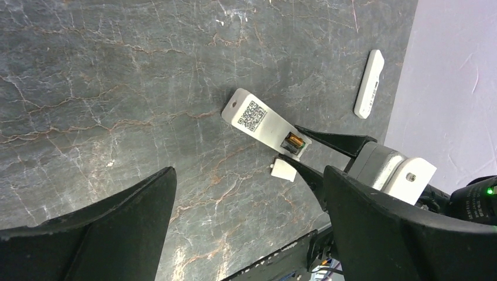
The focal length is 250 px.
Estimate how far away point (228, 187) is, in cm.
28.1
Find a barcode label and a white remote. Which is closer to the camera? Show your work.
Barcode label: pixel (254, 113), depth ≈ 25.3 cm
White remote: pixel (375, 64), depth ≈ 48.8 cm
Depths: 25.3 < 48.8
Closer to the camera: barcode label
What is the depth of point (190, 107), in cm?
22.3
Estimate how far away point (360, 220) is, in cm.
9.9
